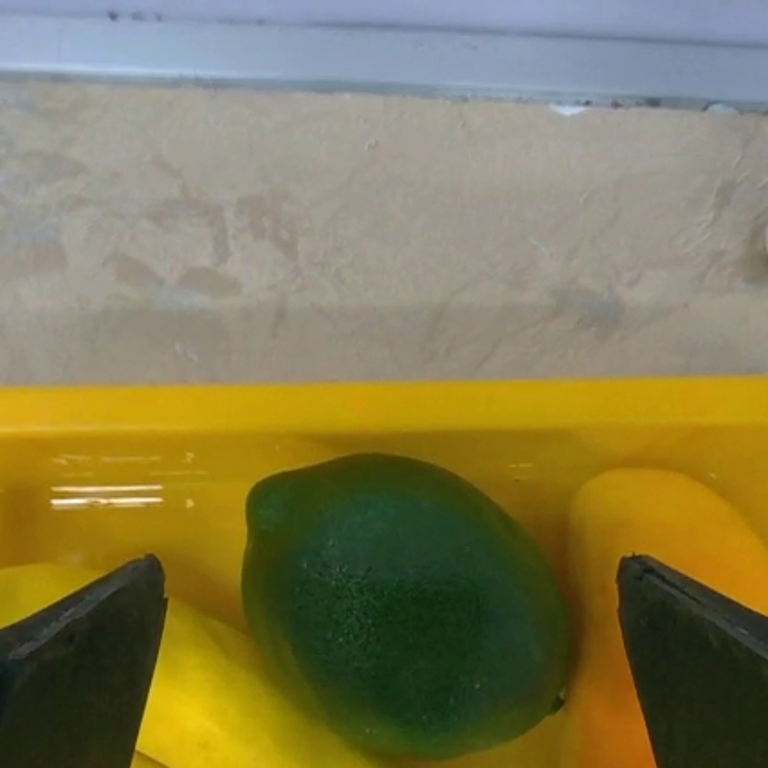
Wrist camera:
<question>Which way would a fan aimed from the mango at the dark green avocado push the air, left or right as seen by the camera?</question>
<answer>left</answer>
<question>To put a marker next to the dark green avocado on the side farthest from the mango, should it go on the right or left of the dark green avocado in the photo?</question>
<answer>left</answer>
